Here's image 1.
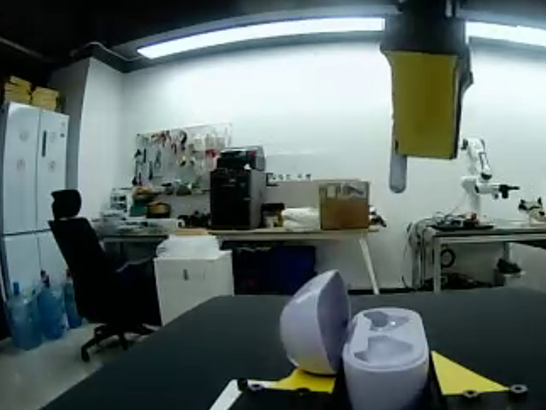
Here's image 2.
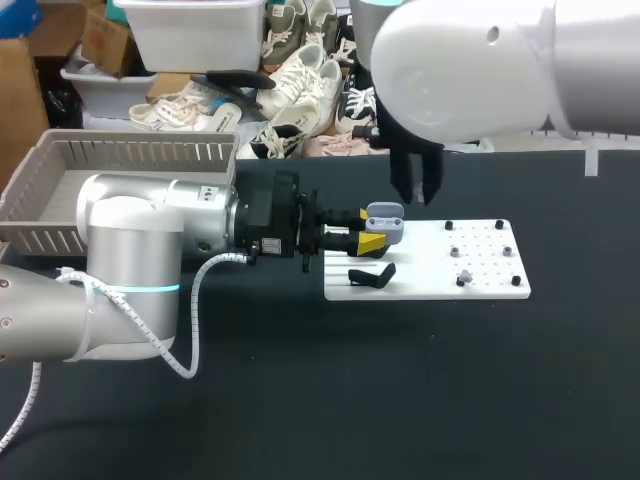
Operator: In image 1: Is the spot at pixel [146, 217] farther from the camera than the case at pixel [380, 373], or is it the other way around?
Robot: the spot at pixel [146, 217]
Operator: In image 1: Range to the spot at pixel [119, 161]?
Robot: 3.83 m
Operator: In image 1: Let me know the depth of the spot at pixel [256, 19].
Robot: 2.96 m
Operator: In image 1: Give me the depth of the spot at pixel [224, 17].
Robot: 2.99 m
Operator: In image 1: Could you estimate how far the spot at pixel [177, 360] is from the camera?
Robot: 0.42 m
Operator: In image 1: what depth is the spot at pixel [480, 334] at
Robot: 0.40 m
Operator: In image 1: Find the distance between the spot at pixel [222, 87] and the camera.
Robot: 3.47 m
